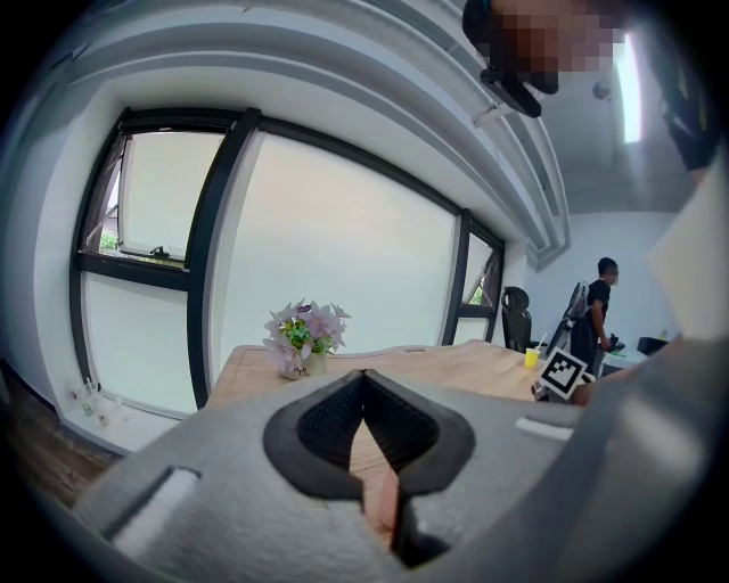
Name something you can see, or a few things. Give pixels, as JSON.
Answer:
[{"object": "person", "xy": [596, 308]}]

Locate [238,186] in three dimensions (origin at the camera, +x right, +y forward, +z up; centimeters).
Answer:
(-61.9, 66.2, 50.3)

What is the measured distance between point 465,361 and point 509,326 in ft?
2.78

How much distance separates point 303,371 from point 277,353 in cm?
9.5

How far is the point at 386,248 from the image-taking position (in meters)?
1.06

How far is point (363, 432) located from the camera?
0.808ft

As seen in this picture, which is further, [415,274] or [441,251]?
[441,251]

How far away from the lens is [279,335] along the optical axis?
0.33 meters

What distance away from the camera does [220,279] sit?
2.227 ft

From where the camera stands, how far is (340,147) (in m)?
0.81

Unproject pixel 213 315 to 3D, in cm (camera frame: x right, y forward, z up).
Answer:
(-73.1, 67.2, -13.6)

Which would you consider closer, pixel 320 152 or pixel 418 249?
pixel 320 152

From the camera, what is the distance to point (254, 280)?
75.3cm

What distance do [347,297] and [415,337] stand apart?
0.64 metres

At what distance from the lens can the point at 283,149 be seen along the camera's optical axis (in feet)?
2.38

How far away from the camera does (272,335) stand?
1.101ft

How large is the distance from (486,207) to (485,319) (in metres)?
1.28

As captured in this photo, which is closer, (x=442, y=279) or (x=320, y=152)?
(x=320, y=152)
